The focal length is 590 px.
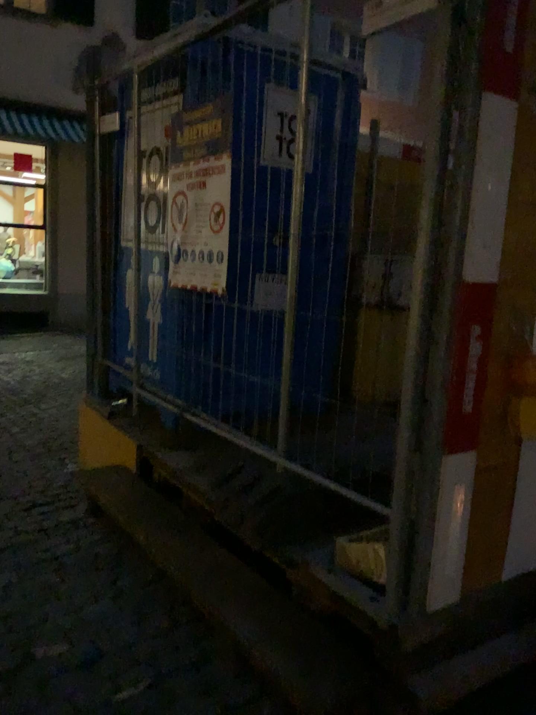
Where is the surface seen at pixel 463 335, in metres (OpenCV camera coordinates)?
(0.57, -0.04, 1.72)

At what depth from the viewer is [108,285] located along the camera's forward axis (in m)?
4.21

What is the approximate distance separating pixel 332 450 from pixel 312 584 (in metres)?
0.88

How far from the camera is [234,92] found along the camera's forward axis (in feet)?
10.1

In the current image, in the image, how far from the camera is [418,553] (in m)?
1.80

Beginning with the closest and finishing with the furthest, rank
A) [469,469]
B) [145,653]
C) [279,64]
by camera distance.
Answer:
1. [469,469]
2. [145,653]
3. [279,64]

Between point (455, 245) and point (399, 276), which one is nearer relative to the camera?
point (455, 245)

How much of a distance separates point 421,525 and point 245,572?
91 centimetres

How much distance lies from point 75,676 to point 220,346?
1.62 m

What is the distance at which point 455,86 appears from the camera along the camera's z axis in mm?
1587

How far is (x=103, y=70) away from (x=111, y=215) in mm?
921

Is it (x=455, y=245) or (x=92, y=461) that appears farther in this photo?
(x=92, y=461)

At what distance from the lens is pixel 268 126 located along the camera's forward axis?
320 cm

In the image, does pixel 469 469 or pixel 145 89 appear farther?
pixel 145 89

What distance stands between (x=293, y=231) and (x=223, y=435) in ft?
3.45

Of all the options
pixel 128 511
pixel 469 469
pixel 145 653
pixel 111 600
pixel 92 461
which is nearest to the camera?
pixel 469 469

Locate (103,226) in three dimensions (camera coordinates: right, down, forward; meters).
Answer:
(-1.15, -0.87, 4.16)

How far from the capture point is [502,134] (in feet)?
5.38

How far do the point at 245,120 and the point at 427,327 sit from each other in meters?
1.85

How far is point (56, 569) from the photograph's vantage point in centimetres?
280

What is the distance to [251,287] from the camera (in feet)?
8.41

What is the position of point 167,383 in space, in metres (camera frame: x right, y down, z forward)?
(-0.59, 0.19, 3.48)

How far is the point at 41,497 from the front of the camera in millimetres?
3682
